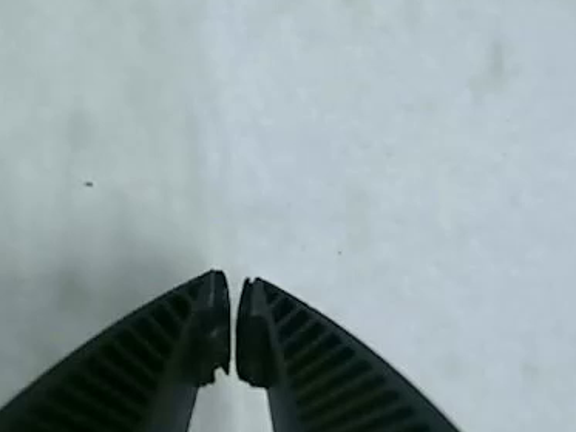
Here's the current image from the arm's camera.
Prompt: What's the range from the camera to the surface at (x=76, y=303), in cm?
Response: ~13.1cm

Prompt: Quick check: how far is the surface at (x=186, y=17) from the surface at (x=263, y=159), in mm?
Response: ~33mm

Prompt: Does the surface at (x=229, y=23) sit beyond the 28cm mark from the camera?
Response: nope

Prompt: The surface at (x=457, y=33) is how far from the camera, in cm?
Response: ~15.8cm

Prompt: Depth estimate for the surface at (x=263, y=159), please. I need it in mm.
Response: ~143mm

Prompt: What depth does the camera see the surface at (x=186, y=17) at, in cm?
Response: ~13.8cm

